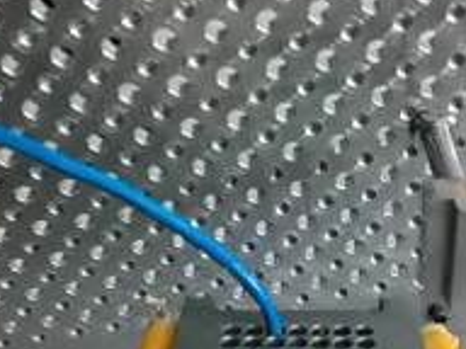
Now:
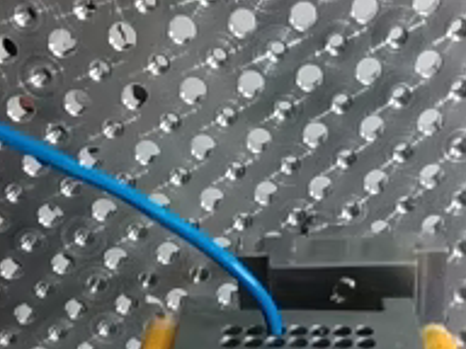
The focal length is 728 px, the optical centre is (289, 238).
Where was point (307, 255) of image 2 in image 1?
out of view
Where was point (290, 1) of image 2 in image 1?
out of view
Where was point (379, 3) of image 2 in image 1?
out of view
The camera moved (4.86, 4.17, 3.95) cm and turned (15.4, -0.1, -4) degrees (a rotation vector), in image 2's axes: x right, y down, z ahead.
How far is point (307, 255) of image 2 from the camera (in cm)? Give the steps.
In image 1: out of view, so can't triangulate
Estimated depth ≈ 13.9 cm
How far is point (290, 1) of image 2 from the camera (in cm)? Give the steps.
In image 1: out of view, so can't triangulate
Estimated depth ≈ 23.8 cm
